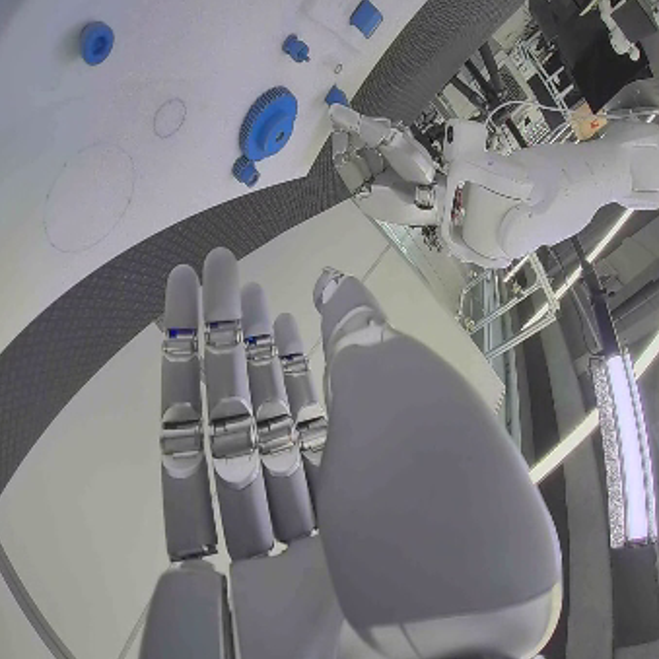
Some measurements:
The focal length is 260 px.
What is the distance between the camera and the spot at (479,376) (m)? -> 1.156 m
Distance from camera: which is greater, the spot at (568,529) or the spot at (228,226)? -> the spot at (568,529)
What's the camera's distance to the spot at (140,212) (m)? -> 0.174 m
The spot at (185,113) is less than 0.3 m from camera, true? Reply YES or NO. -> YES
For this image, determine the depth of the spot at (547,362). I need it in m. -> 2.125 m
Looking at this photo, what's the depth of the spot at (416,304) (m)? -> 1.268 m
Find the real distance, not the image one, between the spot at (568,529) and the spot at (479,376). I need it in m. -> 1.715 m
